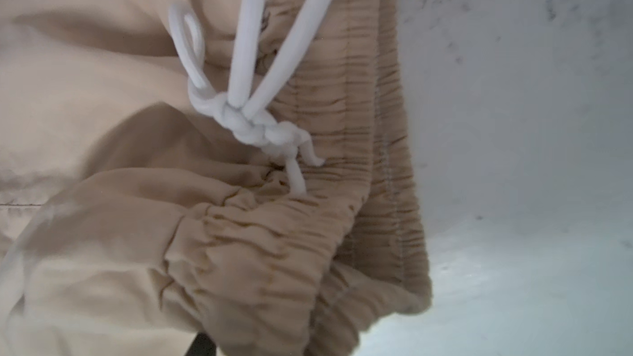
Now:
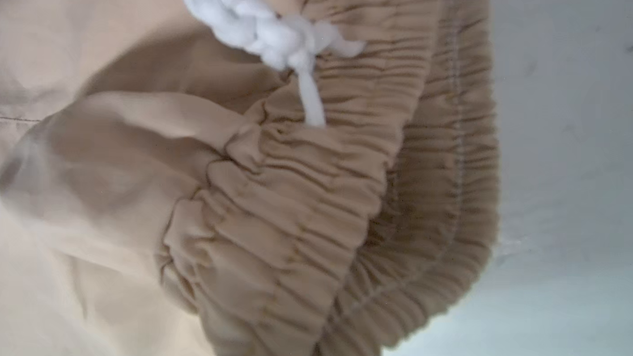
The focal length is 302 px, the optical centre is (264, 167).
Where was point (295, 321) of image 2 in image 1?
moved
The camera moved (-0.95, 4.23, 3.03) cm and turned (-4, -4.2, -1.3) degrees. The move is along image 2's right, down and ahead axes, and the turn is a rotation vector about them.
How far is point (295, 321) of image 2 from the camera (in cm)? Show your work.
Same point in image 1: it moved, so can't triangulate
Depth ≈ 7.1 cm
